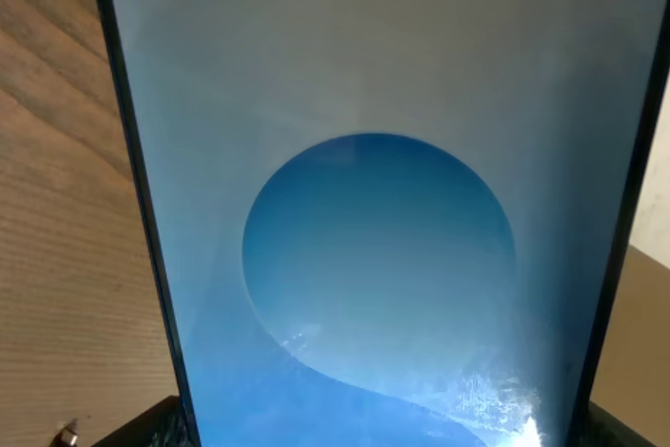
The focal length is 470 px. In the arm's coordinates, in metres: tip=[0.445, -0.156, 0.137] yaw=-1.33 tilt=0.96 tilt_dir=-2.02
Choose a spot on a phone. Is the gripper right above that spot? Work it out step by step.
Phone: at (388, 148)
Spot straight below the gripper: (379, 424)
Gap right in the image: about 0.021 m
Gap up in the image: about 0.048 m
Image right, in the arm's axes = (cos(yaw), sin(yaw)) = (cos(-1.33), sin(-1.33)) = (0.238, -0.971)
Image up, in the arm's axes = (-sin(yaw), cos(yaw)) = (0.971, 0.238)
Move = gap right * image right + gap up * image up = 0.021 * (0.238, -0.971) + 0.048 * (0.971, 0.238) = (0.052, -0.009) m
New position = tip + move = (0.445, -0.156) + (0.052, -0.009) = (0.497, -0.165) m
Length of the move = sqrt(0.052^2 + (-0.009)^2) = 0.053 m
Lined up (within 0.02 m)? 0.053 >= 0.02, so no
